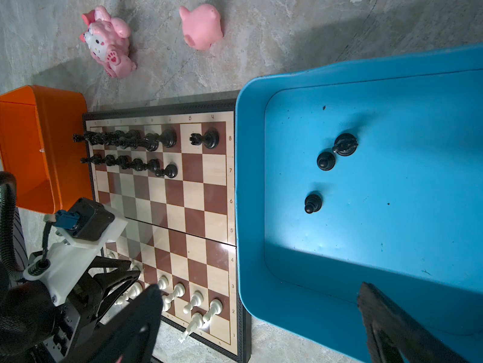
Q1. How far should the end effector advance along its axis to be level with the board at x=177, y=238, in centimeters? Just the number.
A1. 14.2

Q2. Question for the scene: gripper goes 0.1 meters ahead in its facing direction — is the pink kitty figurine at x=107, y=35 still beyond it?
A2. yes

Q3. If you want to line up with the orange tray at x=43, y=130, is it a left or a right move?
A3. left

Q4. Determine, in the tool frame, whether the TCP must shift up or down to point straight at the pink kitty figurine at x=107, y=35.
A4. up

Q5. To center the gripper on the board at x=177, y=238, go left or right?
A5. left

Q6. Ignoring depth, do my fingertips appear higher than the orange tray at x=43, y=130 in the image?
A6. no

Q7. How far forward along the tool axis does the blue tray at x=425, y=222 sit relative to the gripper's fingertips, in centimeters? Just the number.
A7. 6.4

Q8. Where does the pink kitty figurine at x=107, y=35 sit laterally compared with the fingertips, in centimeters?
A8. 17.4 to the left

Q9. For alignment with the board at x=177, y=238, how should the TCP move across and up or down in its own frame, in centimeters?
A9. 10.3 to the left, 9.5 down

